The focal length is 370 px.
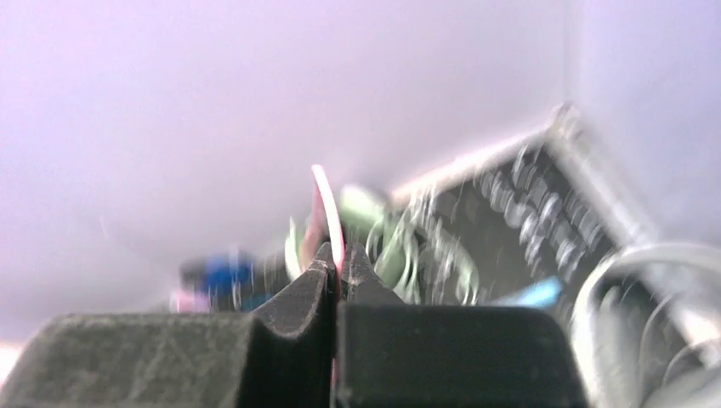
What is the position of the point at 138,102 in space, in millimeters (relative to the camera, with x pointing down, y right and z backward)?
(-131, -278, -455)

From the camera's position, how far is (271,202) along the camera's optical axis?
2.138 ft

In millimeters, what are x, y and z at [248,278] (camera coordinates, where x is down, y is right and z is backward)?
(150, -239, -781)

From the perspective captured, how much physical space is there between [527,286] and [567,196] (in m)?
0.160

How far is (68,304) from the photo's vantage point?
2.465 ft

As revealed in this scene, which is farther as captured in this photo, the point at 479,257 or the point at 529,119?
the point at 529,119

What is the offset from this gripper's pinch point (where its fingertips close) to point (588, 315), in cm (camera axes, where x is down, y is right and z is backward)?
(10.5, 26.7, -26.7)

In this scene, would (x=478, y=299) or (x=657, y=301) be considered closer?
(x=657, y=301)

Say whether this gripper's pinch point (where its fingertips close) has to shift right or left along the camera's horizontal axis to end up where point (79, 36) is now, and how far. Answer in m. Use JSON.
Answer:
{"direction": "left", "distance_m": 0.291}

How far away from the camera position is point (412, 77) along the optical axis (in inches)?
20.20

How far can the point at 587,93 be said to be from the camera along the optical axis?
1.674ft

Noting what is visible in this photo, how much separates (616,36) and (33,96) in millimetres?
658

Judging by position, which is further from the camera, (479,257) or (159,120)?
(479,257)

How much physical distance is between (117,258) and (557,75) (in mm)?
817

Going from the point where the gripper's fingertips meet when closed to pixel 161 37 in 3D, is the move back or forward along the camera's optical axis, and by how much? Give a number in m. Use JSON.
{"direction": "forward", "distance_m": 0.255}

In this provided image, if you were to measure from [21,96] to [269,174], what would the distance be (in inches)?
12.20

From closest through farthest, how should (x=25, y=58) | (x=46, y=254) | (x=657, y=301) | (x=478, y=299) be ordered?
(x=25, y=58), (x=657, y=301), (x=478, y=299), (x=46, y=254)

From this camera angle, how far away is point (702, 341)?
0.430 m

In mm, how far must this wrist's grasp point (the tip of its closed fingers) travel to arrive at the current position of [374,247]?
460

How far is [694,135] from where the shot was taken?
348mm

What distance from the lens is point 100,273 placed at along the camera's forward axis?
0.695 meters

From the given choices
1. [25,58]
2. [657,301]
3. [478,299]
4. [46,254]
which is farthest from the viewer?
[46,254]

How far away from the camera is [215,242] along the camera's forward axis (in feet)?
2.300

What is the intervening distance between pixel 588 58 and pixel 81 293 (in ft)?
3.161

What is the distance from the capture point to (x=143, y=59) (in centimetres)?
41.7

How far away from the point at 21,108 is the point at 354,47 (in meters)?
0.401

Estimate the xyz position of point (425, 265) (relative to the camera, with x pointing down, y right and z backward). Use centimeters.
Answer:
(9.8, 10.9, -62.4)
